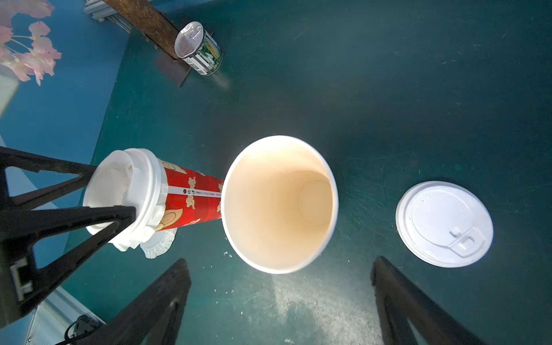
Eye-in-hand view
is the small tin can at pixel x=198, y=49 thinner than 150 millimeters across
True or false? True
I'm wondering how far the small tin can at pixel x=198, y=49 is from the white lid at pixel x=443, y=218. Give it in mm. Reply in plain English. They're about 460 millimeters apart.
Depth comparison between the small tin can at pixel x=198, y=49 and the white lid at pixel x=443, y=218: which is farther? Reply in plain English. I'd go with the small tin can.
